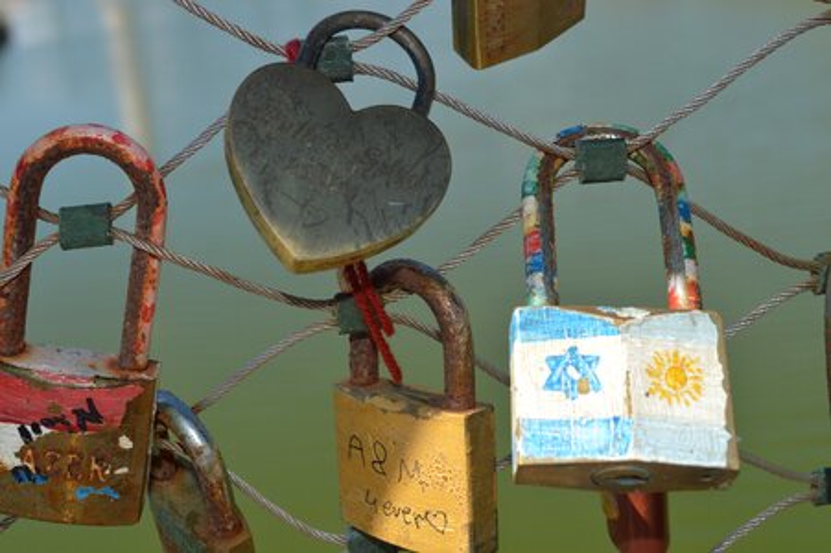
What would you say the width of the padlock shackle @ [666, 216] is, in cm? I'd put it at 3.6 centimeters.
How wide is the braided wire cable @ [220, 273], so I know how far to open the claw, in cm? That'd be about 0.2 centimeters.
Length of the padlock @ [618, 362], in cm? Estimated 7.0 centimeters.
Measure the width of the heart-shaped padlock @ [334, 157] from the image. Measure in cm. Around 4.3 centimeters, I'd say.
